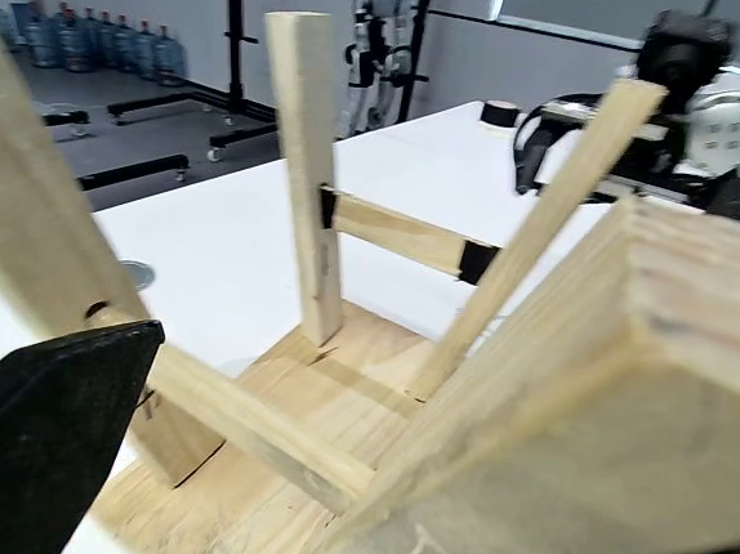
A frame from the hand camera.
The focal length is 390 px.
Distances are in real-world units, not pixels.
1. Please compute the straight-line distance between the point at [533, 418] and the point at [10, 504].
9.0 cm
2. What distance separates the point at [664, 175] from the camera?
25.6 cm
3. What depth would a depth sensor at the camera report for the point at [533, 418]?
7.8 cm
